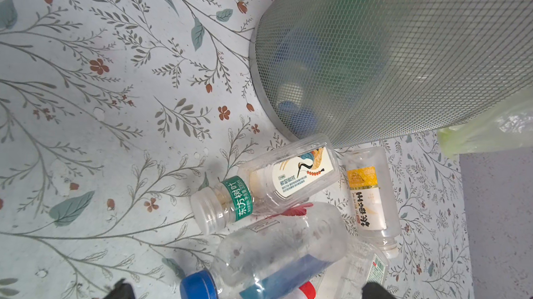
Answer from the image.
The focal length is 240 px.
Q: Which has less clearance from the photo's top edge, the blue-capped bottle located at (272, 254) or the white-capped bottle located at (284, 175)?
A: the white-capped bottle
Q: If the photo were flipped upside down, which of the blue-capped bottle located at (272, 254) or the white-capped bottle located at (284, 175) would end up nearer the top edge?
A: the blue-capped bottle
